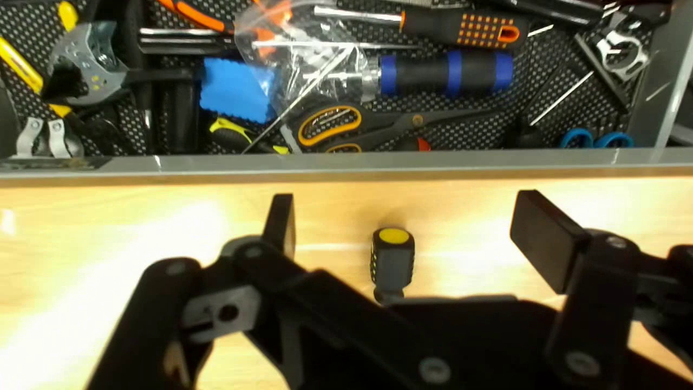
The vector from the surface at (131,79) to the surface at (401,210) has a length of 289 mm.
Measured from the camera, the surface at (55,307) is 327 mm away.
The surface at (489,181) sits 298 mm from the camera.
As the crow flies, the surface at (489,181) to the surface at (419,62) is 172 mm.
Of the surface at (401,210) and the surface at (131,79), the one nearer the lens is the surface at (401,210).
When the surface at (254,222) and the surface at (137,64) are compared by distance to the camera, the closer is the surface at (254,222).
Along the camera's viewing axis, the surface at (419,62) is 409 mm out.
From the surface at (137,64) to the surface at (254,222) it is 220 mm.
